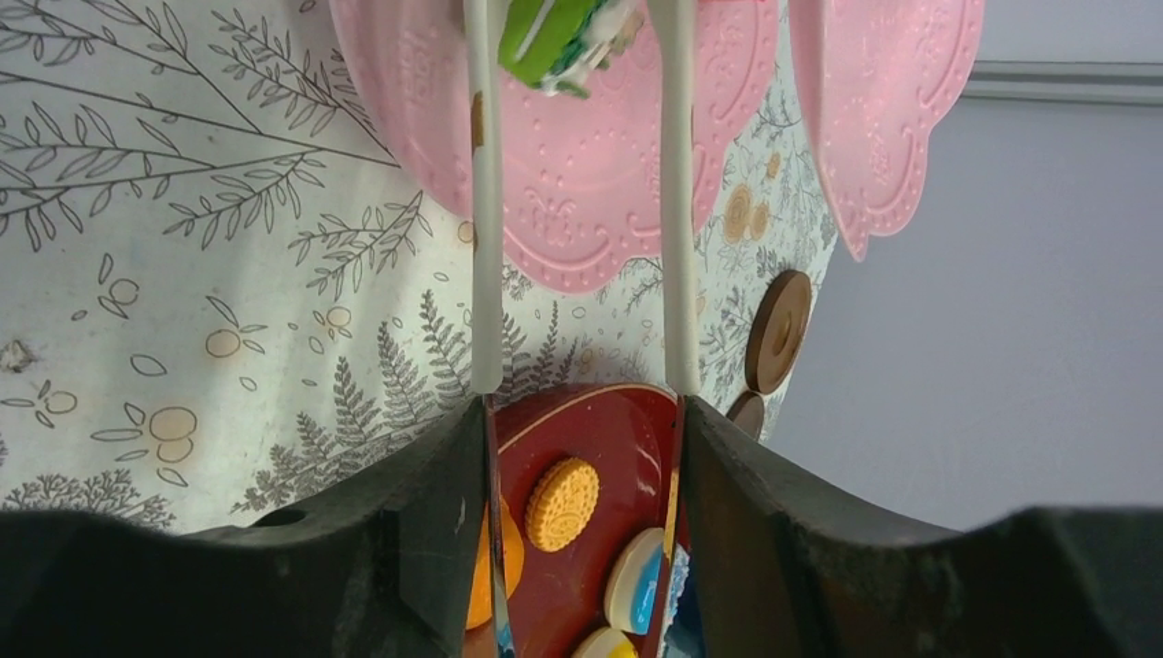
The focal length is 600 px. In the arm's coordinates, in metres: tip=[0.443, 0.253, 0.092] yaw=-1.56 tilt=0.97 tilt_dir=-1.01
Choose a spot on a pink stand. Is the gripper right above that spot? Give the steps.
Pink stand: pixel (605, 180)
Spot straight below the gripper: (387, 324)
Error right in the picture ≈ 0.110 m
Error up in the picture ≈ 0.033 m
Picture right, in the arm's axes = (cos(yaw), sin(yaw)) = (cos(-1.56), sin(-1.56)) = (0.011, -1.000)
Picture up, in the arm's axes = (-sin(yaw), cos(yaw)) = (1.000, 0.011)
Move = error right · picture right + error up · picture up = 0.110 · (0.011, -1.000) + 0.033 · (1.000, 0.011) = (0.034, -0.110) m
New position = tip + move = (0.443, 0.253) + (0.034, -0.110) = (0.477, 0.143) m
Distance to move = √(0.034² + (-0.110)²) = 0.115 m
Lined up (within 0.02 m)? 0.115 ≥ 0.02, so no
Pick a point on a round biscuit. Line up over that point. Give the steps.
Round biscuit: pixel (562, 501)
Spot straight below the gripper: (387, 324)
Error right in the picture ≈ 0.072 m
Error up in the picture ≈ -0.117 m
Picture right, in the arm's axes = (cos(yaw), sin(yaw)) = (cos(-1.56), sin(-1.56)) = (0.011, -1.000)
Picture up, in the arm's axes = (-sin(yaw), cos(yaw)) = (1.000, 0.011)
Move = error right · picture right + error up · picture up = 0.072 · (0.011, -1.000) + (-0.117) · (1.000, 0.011) = (-0.116, -0.073) m
New position = tip + move = (0.443, 0.253) + (-0.116, -0.073) = (0.327, 0.180) m
Distance to move = √((-0.116)² + (-0.073)²) = 0.137 m
Lined up already (within 0.02 m)? 0.137 ≥ 0.02, so no
